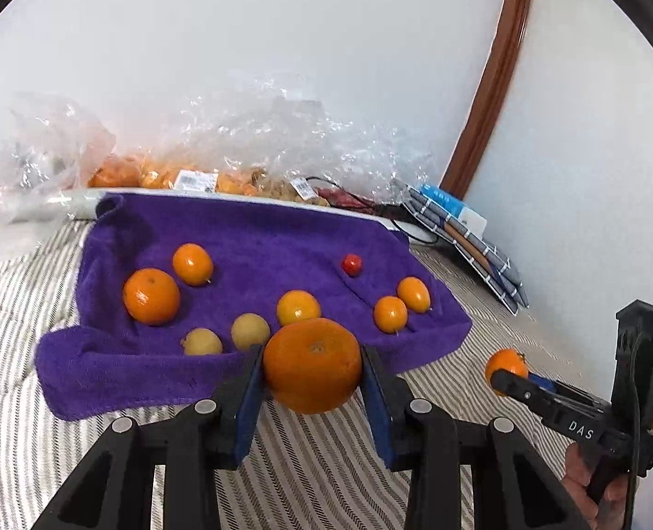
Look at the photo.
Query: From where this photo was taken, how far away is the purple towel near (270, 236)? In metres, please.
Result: Roughly 0.323m.
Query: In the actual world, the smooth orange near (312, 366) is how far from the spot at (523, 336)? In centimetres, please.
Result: Roughly 42.4cm.
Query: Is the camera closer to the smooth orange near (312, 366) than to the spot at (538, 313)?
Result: Yes.
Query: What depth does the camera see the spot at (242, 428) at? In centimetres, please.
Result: Roughly 7.1cm.
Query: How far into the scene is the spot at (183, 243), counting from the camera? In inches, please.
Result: Roughly 10.2in.
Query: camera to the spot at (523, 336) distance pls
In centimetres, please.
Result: Roughly 36.6cm.
